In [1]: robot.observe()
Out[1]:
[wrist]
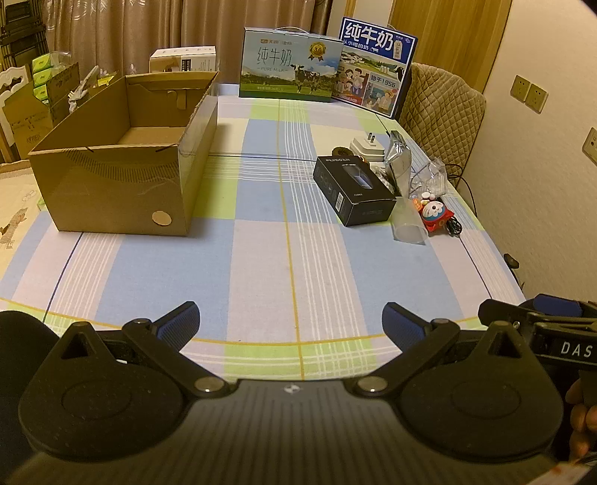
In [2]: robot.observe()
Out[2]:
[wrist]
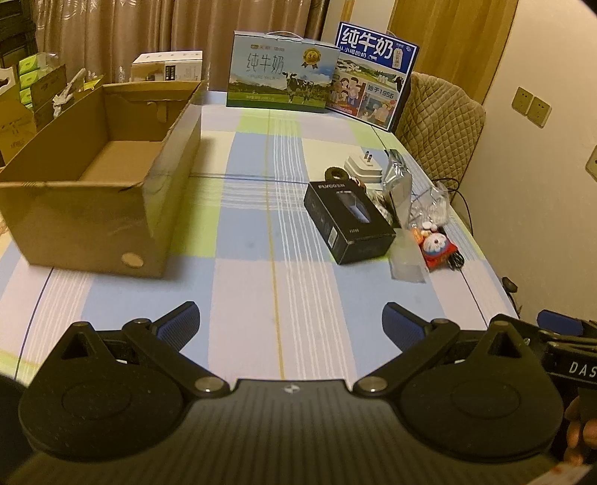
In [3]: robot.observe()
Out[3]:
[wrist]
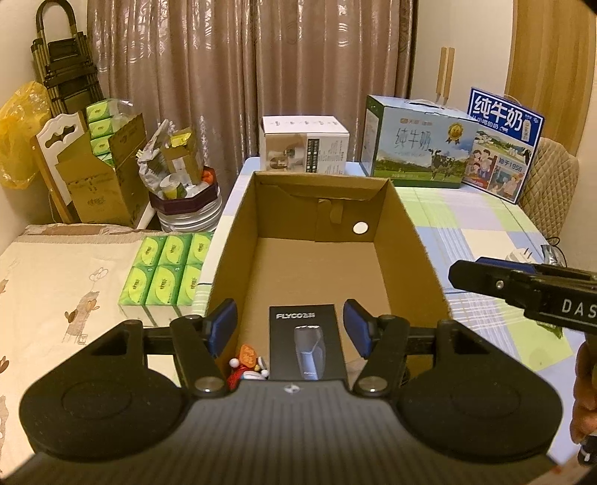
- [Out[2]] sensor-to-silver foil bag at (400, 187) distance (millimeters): 396
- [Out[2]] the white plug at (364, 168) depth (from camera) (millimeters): 502
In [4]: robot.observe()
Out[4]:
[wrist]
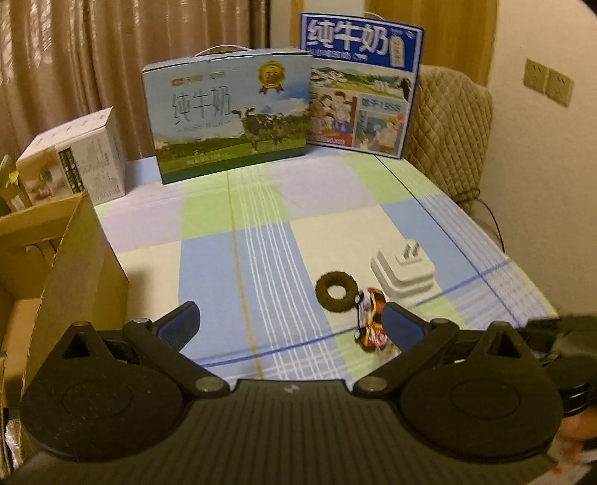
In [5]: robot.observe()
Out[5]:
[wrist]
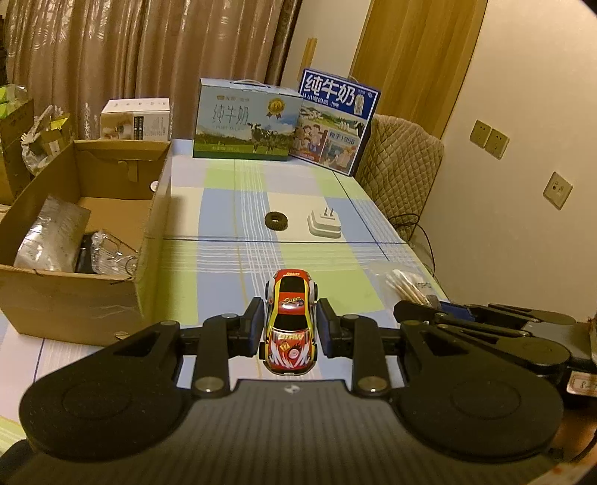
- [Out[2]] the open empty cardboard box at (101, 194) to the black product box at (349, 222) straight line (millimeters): 284
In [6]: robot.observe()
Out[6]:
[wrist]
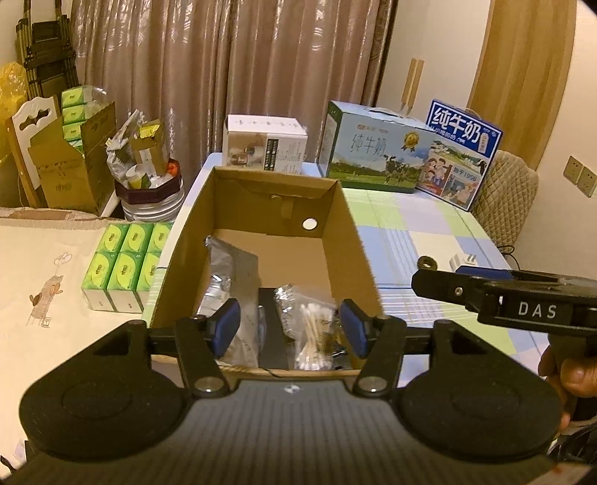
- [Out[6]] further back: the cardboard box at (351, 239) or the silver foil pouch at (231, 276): cardboard box
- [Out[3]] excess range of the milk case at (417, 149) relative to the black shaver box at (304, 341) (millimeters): 303
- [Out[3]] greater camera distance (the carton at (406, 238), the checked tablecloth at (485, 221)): checked tablecloth
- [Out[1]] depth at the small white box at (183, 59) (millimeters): 584
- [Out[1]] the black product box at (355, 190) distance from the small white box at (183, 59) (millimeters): 580
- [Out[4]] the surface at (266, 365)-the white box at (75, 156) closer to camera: surface at (266, 365)
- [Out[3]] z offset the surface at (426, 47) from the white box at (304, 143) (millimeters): 427
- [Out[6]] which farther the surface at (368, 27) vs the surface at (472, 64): surface at (368, 27)
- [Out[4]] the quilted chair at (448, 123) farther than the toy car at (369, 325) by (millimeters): 388
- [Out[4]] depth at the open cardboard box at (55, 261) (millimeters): 138
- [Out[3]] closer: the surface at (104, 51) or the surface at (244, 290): surface at (244, 290)
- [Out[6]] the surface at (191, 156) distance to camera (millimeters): 1615
